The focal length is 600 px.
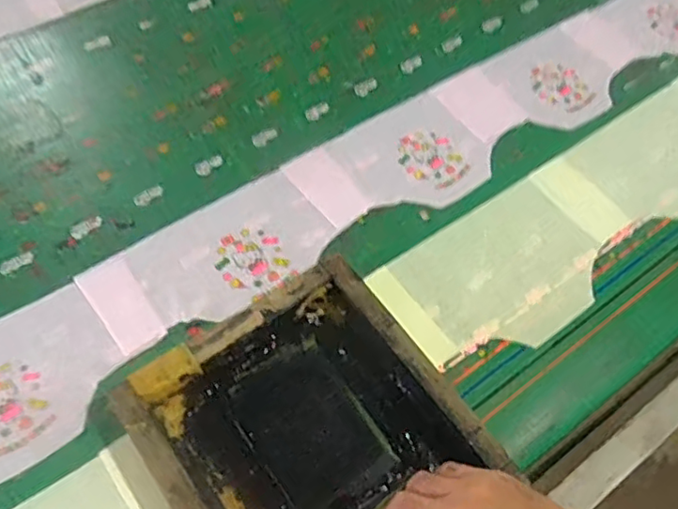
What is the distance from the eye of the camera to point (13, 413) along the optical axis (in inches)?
22.55

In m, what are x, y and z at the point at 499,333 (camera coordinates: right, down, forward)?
(0.166, 0.083, 0.608)

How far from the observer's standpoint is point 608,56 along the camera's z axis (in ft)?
3.043

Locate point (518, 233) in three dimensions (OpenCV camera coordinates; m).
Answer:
(0.207, -0.023, 0.683)

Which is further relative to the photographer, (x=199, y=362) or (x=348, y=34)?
(x=348, y=34)

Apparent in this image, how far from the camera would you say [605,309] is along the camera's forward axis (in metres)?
0.638

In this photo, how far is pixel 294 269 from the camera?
657 mm

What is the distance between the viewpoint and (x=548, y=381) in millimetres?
595

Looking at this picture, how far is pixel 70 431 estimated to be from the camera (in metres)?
0.557

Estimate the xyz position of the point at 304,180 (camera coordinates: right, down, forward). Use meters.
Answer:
(-0.037, -0.083, 0.717)

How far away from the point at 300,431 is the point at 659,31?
792 millimetres

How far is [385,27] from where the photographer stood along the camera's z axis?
2.891ft

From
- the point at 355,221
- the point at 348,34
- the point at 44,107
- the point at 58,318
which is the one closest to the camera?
the point at 58,318

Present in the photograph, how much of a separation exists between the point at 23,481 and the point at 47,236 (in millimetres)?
261

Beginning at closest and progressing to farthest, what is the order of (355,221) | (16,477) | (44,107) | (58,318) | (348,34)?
(16,477) → (58,318) → (355,221) → (44,107) → (348,34)

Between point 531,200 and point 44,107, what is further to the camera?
point 44,107

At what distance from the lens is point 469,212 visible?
0.700m

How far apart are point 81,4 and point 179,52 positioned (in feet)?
0.556

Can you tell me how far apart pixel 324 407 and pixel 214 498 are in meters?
0.126

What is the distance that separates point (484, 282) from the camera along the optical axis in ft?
2.105

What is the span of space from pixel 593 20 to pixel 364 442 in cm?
75.4

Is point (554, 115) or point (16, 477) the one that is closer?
point (16, 477)

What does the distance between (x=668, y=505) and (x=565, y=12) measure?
3.876 ft
